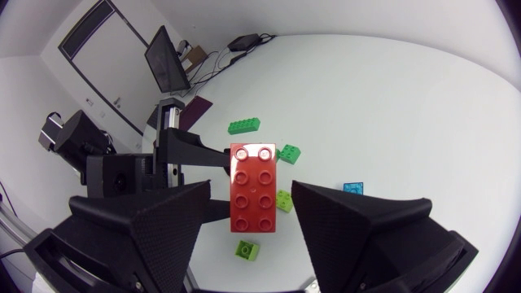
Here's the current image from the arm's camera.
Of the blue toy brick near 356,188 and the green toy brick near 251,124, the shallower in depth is the blue toy brick.
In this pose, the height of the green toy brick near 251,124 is 22 mm.
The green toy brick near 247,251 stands 25 mm high.
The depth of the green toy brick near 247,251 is 274 mm.
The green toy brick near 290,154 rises 22 mm from the table.
